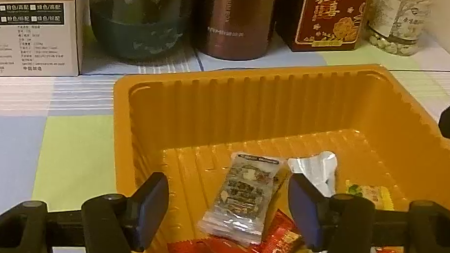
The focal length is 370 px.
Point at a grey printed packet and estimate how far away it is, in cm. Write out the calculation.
Pixel: (245, 198)
Opposite edges: (220, 188), (269, 206)
Size in the image = √((269 − 220)² + (206 − 188)²) = 52 px
Physical size ≈ 3.9 cm
Depth = focal length × physical size ÷ size in the image = 370 × 3.9 ÷ 52 = 27.8 cm
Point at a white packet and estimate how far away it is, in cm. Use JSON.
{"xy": [314, 166], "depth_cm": 29.3}
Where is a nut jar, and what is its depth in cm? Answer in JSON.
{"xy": [400, 11], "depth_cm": 51.0}
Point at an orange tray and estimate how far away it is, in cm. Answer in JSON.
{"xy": [338, 95], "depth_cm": 35.8}
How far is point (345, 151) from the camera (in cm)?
35.3
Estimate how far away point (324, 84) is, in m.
0.349
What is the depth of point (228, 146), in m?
0.343
